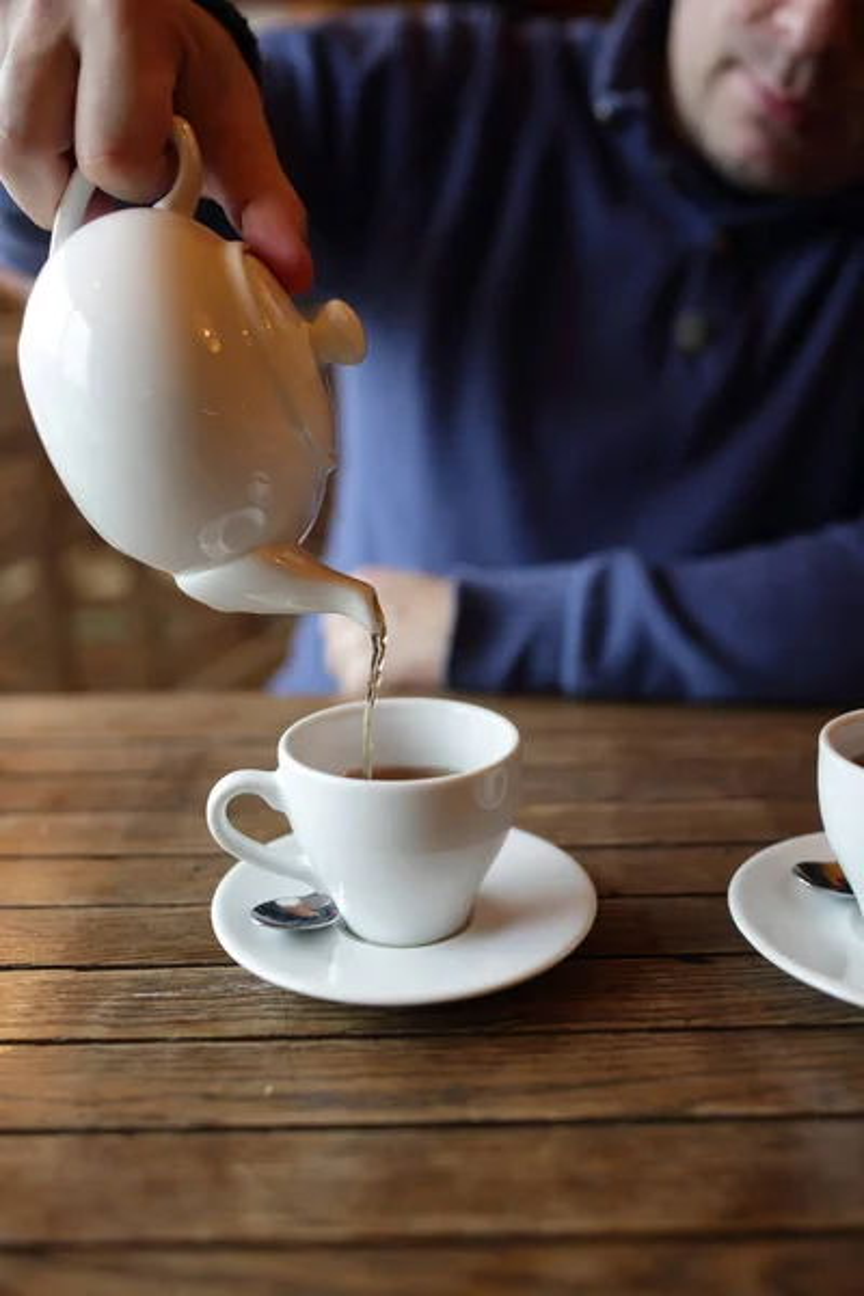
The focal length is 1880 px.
Between the metal spoon at (x=297, y=912) and the white teacup at (x=387, y=821), the distance is 6.5 centimetres.
Between the teapot at (x=191, y=398) and the teapot spout at (x=284, y=586), the distance is 8.1 centimetres.
Between pixel (x=247, y=750) and the white saucer at (x=437, y=973), the distance is 28.7 centimetres.
Between pixel (x=273, y=986) and pixel (x=605, y=1098), the distance is 13.5 centimetres.
Looking through the camera, the white teacup at (x=387, y=821) is about 67.4 centimetres away.
From where the picture was taken, the teapot at (x=191, y=398) is about 63.4 centimetres away.
Seen from the camera, the metal spoon at (x=297, y=912) lies at a depth of 71.3 centimetres.
Pixel (x=605, y=1098) lies at roughly 62.1 centimetres from the camera.
